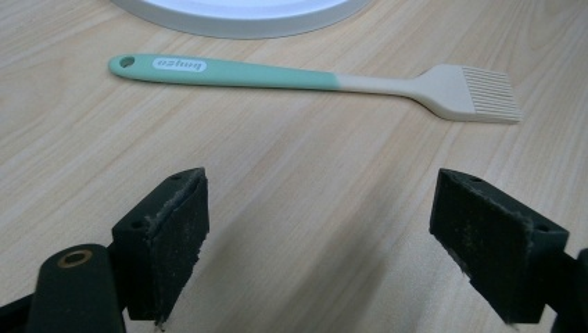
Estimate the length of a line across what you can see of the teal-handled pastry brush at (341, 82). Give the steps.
True span ≈ 20.2 cm
Opposite edges: (108, 61), (513, 98)
Apparent span = √((513 − 108)² + (98 − 61)²) = 407 px
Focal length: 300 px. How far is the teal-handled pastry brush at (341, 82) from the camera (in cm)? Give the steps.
Depth = focal length × true span / apparent span = 300 × 20.2 / 407 = 14.9 cm
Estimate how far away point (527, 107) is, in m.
0.160
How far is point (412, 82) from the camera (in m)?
0.151
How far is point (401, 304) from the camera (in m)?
0.112
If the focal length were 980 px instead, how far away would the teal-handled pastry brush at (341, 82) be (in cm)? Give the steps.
Depth = focal length × true span / apparent span = 980 × 20.2 / 407 = 48.6 cm
